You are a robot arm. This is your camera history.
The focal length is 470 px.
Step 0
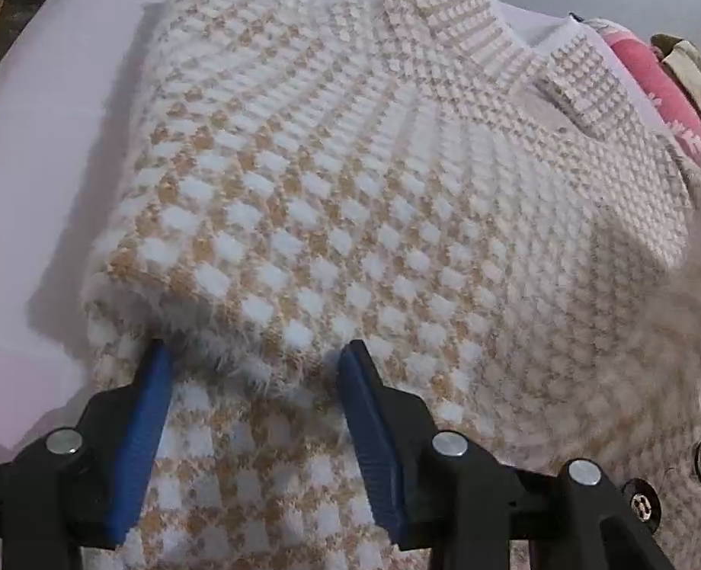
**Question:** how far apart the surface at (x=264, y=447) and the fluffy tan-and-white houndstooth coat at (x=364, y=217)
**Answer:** 72 mm.

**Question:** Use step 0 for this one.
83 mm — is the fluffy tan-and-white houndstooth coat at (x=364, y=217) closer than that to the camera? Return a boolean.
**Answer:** False

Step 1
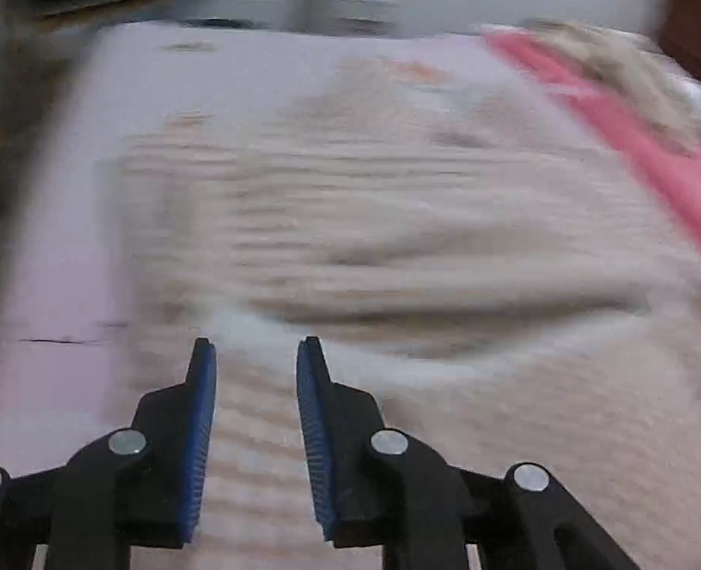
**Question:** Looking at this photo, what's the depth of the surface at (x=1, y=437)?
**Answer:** 148 mm.

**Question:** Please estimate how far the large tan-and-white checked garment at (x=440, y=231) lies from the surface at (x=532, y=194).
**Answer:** 105 mm.

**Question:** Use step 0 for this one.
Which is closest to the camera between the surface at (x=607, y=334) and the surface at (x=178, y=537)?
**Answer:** The surface at (x=178, y=537).

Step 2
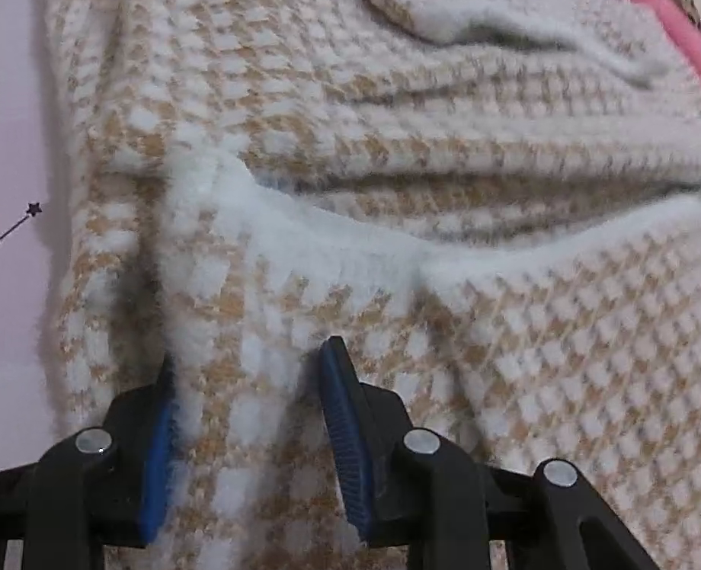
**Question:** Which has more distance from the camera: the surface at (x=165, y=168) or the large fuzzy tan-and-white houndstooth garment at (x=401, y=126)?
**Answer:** The large fuzzy tan-and-white houndstooth garment at (x=401, y=126).

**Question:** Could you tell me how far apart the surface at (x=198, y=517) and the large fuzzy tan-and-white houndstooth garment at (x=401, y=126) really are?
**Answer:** 119 mm.

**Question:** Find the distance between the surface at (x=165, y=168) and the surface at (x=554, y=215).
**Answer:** 133 mm.

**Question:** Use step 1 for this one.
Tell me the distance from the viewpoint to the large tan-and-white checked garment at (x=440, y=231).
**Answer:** 253 mm.

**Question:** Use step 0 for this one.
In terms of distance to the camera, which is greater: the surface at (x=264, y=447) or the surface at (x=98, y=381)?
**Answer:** The surface at (x=264, y=447).

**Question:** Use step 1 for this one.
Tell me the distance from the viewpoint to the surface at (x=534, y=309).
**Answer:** 237 mm.

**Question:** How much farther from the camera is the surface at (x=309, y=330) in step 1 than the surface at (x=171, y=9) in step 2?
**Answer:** 80 mm.

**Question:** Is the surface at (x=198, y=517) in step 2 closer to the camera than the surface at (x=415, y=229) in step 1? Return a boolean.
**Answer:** True

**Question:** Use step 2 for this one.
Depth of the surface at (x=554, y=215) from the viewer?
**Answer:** 160 mm.

